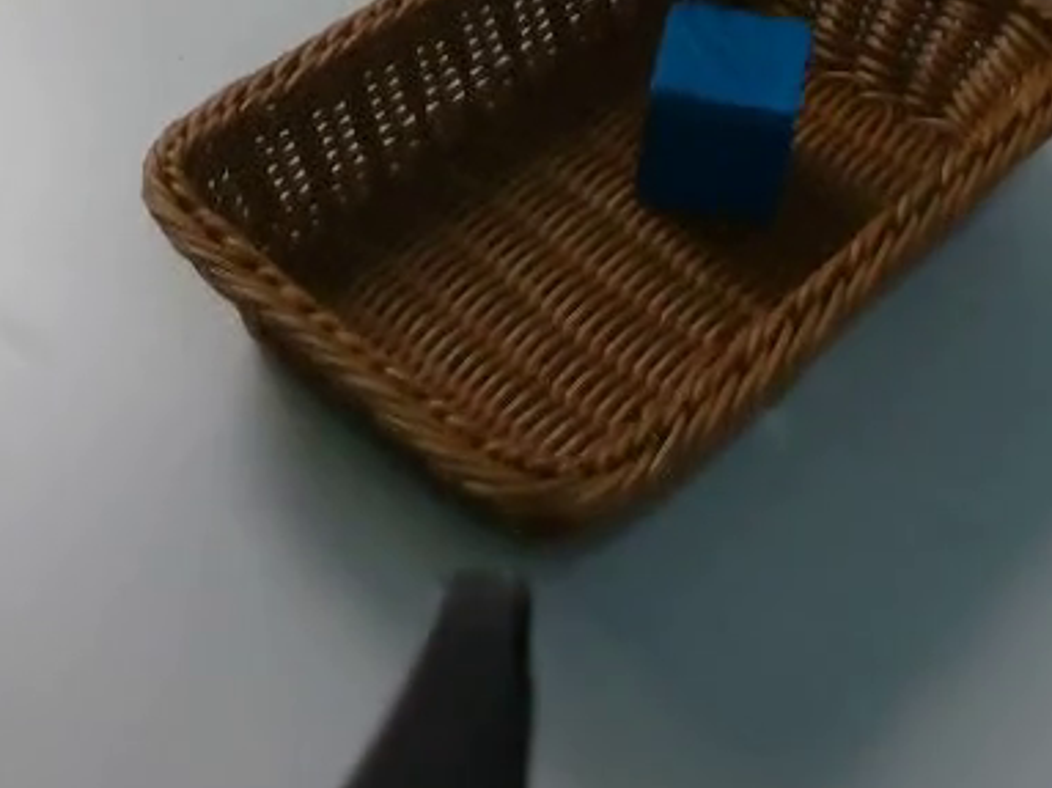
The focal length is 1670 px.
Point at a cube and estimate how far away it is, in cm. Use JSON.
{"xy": [726, 105], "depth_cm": 54.0}
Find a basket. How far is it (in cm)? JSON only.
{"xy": [399, 15], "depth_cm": 56.5}
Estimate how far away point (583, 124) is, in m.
0.611
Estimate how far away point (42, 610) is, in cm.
47.8
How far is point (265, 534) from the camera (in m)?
0.498
